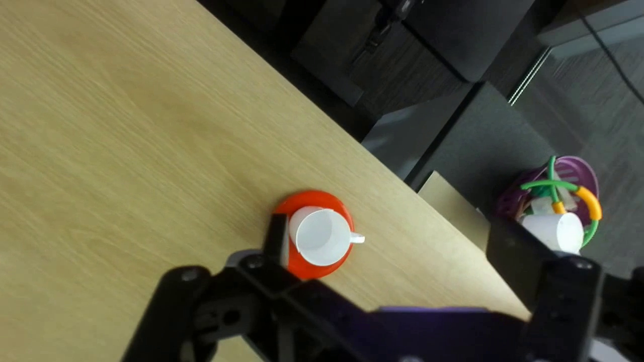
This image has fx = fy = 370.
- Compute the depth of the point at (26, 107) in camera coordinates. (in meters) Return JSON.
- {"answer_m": 0.457}
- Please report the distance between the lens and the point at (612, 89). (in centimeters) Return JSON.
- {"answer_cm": 166.5}
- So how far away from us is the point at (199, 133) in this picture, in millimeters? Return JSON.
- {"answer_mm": 512}
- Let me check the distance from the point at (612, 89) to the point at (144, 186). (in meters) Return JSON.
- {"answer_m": 1.985}
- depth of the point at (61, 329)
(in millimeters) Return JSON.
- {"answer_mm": 484}
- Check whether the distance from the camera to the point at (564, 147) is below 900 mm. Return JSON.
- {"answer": false}
